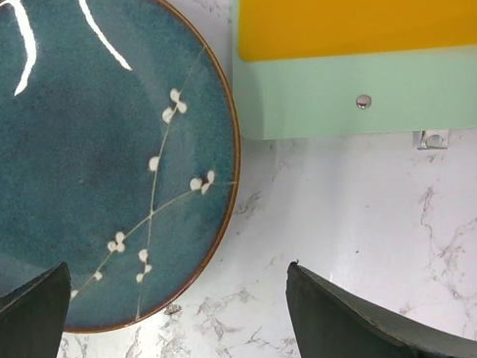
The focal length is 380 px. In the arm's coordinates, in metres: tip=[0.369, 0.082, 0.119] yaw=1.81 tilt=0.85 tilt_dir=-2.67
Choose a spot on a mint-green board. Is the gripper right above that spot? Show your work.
Mint-green board: at (430, 89)
Spot straight below the gripper: (208, 254)
Error right in the picture ≈ 0.116 m
Error up in the picture ≈ 0.089 m
Picture right, in the arm's axes = (cos(yaw), sin(yaw)) = (cos(1.81), sin(1.81)) = (-0.237, 0.972)
Picture up, in the arm's axes = (-sin(yaw), cos(yaw)) = (-0.972, -0.237)
Move = error right × picture right + error up × picture up = 0.116 × (-0.237, 0.972) + 0.089 × (-0.972, -0.237) = (-0.114, 0.092) m
New position = tip + move = (0.369, 0.082) + (-0.114, 0.092) = (0.255, 0.174) m
Distance to move = √((-0.114)² + 0.092²) = 0.146 m
Lined up (within 0.02 m)? 0.146 ≥ 0.02, so no
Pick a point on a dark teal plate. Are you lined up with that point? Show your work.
Dark teal plate: at (84, 143)
Spot straight below the gripper: (208, 254)
Error right in the picture ≈ -0.086 m
Error up in the picture ≈ 0.069 m
Picture right, in the arm's axes = (cos(yaw), sin(yaw)) = (cos(1.81), sin(1.81)) = (-0.237, 0.972)
Picture up, in the arm's axes = (-sin(yaw), cos(yaw)) = (-0.972, -0.237)
Move = error right × picture right + error up × picture up = -0.086 × (-0.237, 0.972) + 0.069 × (-0.972, -0.237) = (-0.047, -0.100) m
New position = tip + move = (0.369, 0.082) + (-0.047, -0.100) = (0.322, -0.018) m
Distance to move = √((-0.047)² + (-0.100)²) = 0.110 m
Lined up (within 0.02 m)? 0.110 ≥ 0.02, so no
